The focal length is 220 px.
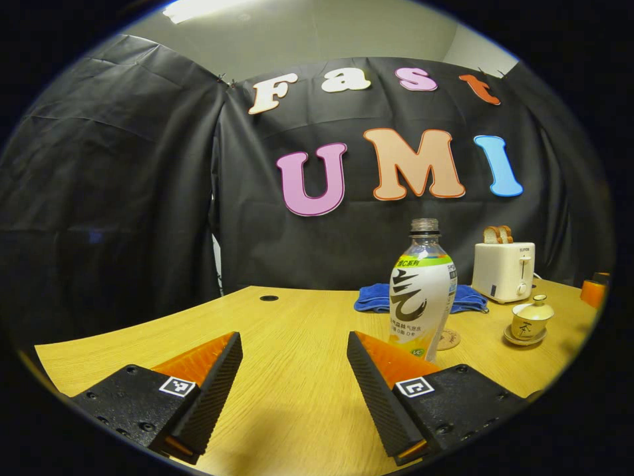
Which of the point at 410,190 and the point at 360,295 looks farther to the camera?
the point at 410,190

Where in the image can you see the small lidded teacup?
(531, 321)

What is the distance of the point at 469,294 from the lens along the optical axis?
0.44 meters

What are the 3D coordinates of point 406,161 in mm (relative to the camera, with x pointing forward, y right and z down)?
(695, 337, -320)

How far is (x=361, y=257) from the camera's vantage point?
0.78 m

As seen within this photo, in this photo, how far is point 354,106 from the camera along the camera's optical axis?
0.75m

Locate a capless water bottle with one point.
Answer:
[422,294]

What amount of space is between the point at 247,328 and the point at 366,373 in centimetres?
35.1

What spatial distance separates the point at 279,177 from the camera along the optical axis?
86.8cm

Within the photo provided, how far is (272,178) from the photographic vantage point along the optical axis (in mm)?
870

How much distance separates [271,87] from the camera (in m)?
0.89

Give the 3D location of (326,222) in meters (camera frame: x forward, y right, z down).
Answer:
(0.806, 0.036, -0.066)

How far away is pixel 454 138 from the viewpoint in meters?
0.65

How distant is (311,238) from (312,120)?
593mm

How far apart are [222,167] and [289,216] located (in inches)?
15.34

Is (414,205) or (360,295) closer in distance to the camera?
(360,295)

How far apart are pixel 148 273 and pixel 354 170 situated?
2.826 ft

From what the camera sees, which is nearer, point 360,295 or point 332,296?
point 360,295

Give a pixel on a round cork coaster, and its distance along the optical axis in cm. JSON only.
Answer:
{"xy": [449, 339], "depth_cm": 27.1}

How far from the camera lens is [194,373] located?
7.2cm
